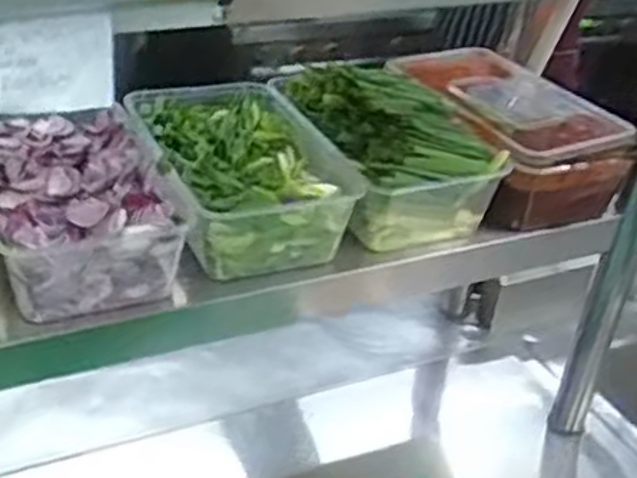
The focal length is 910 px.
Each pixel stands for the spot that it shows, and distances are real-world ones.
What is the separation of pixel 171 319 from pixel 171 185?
11.8 cm

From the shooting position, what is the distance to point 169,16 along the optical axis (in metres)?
0.610

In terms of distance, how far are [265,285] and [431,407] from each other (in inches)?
18.85

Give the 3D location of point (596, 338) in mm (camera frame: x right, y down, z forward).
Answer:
(331, 119, 1091)

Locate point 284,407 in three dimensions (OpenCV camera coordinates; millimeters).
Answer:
(-43, 210, 1136)

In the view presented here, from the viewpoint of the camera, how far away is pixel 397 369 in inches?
47.61

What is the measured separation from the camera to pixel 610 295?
107.5 centimetres

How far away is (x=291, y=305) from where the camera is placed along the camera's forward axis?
83.5 centimetres

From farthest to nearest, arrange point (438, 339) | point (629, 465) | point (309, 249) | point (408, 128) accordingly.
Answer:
point (438, 339) > point (629, 465) > point (408, 128) > point (309, 249)

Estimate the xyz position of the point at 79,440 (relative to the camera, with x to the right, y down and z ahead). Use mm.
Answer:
(-289, 244, 1093)

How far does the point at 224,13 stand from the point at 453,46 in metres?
0.536

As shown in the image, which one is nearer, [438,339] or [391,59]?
[391,59]

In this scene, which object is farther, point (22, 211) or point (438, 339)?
point (438, 339)

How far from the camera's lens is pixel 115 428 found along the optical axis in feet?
3.629

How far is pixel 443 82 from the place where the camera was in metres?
1.051

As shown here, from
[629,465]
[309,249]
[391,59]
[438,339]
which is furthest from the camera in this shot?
[438,339]

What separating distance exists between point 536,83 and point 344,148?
0.332 m

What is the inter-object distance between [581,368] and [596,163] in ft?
1.000

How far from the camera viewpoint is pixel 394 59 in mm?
1054

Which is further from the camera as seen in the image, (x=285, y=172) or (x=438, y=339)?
(x=438, y=339)

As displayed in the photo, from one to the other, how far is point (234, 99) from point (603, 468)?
2.082 ft

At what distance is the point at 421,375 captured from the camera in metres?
1.210

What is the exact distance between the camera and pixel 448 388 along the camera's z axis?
4.007 ft
